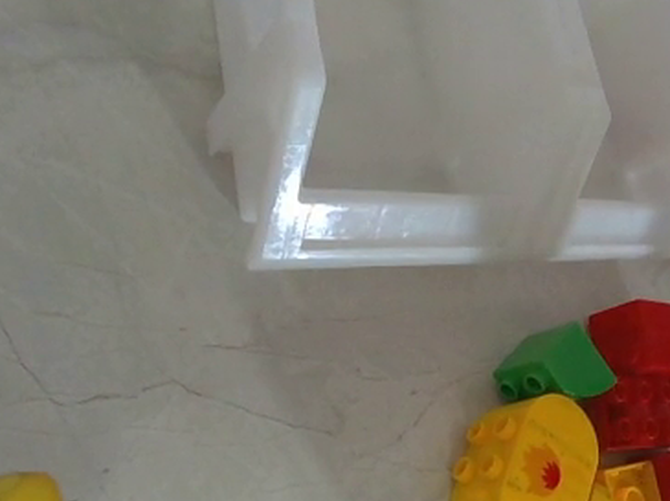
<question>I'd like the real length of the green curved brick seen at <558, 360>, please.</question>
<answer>Somewhere around 44 mm.</answer>
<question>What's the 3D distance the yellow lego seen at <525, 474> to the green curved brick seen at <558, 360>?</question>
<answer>Approximately 49 mm.</answer>
